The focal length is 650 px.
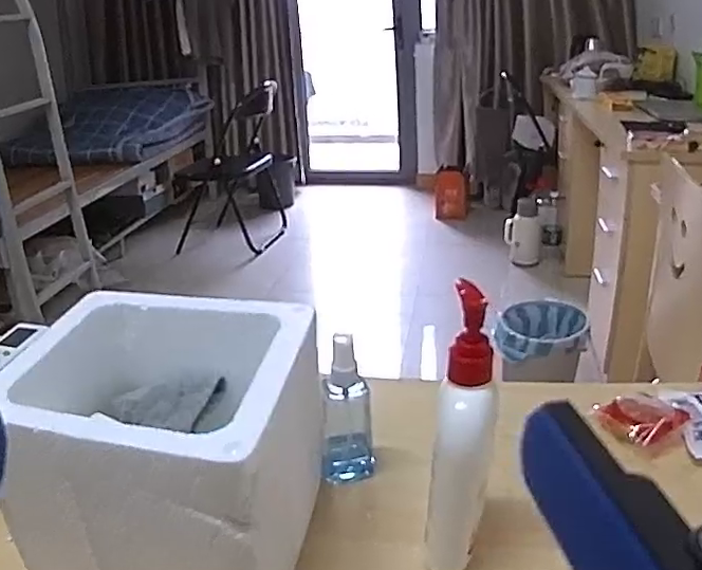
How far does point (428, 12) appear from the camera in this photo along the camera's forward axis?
3534 mm

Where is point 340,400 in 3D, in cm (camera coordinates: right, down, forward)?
(-0.6, 8.6, 48.3)

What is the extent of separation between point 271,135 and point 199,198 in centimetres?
60.8

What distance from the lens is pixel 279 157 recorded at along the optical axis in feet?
11.65

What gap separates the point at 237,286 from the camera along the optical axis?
267.1cm

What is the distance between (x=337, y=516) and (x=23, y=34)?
12.080 ft

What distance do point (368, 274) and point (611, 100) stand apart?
4.014ft

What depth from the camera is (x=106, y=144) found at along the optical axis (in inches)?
120.14

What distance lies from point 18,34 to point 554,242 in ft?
10.15

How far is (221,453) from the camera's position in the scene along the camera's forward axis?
0.30m

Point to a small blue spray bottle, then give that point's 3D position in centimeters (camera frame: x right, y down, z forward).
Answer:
[348,431], at (0.0, 11.4, 49.7)

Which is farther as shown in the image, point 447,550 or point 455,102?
point 455,102

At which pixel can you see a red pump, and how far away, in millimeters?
(462, 453), 374 millimeters

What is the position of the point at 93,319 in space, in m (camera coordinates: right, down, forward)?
(-0.183, 0.027, 0.439)

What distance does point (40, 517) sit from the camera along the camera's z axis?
0.35 metres

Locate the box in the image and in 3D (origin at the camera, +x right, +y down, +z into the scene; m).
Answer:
[155,506], at (-0.100, 0.120, 0.321)

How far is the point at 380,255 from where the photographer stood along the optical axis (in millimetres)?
2942

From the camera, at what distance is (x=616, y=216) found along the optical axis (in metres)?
1.71

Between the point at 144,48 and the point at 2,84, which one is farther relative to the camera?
the point at 144,48
